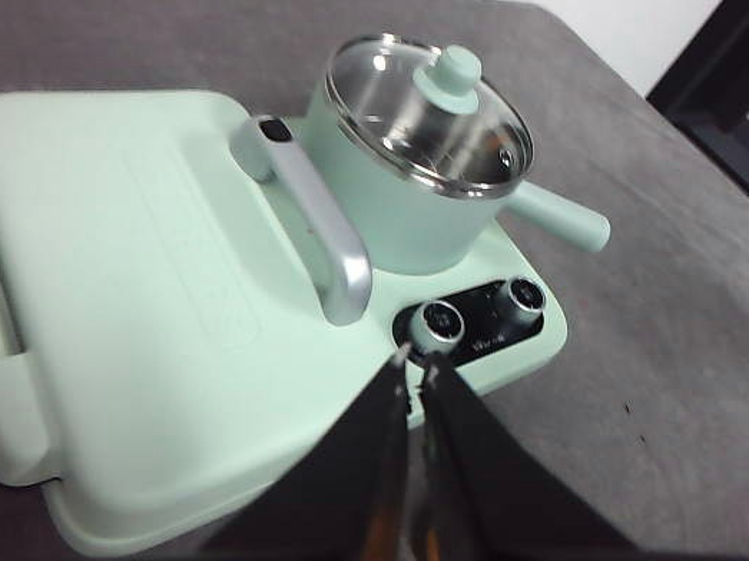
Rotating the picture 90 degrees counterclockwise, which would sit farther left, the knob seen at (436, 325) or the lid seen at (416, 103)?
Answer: The lid.
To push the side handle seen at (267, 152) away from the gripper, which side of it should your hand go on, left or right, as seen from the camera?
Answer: Right.
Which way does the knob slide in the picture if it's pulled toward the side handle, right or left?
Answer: Left.
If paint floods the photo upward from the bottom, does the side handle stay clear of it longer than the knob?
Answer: Yes.
